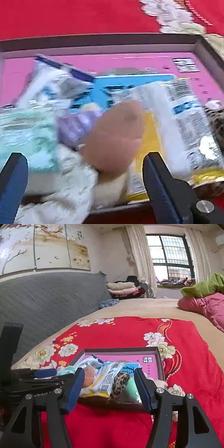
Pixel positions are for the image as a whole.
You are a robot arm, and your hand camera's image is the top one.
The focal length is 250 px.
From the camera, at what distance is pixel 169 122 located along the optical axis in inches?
7.88

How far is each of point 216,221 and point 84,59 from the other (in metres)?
0.28

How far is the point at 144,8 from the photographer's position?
0.44m

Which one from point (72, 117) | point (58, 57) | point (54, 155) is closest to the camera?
point (54, 155)

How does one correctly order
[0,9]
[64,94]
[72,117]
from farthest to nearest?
1. [0,9]
2. [64,94]
3. [72,117]

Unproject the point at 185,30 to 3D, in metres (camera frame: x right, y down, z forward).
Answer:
(0.135, -0.144, 0.419)

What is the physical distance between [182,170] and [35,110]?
12.0 centimetres

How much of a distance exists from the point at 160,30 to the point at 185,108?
0.25 meters

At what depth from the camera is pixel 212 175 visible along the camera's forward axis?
0.17 meters

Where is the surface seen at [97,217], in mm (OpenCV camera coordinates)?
(-10, 82, 182)

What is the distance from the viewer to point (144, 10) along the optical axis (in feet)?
1.43

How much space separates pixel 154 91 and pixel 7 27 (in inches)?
10.17

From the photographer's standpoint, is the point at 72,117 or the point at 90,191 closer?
the point at 90,191

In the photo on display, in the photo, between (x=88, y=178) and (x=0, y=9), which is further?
(x=0, y=9)

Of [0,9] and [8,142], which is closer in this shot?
[8,142]

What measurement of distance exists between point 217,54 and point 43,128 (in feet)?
0.89

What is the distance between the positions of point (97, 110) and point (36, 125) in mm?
75

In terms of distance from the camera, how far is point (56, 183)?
0.15 m

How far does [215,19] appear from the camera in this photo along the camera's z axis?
46.1 cm

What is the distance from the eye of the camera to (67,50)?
32.2 centimetres

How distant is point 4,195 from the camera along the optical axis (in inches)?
3.31

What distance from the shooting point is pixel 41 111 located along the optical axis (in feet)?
0.63

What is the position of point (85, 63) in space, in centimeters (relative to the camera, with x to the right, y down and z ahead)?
(-3.5, -6.2, 32.0)
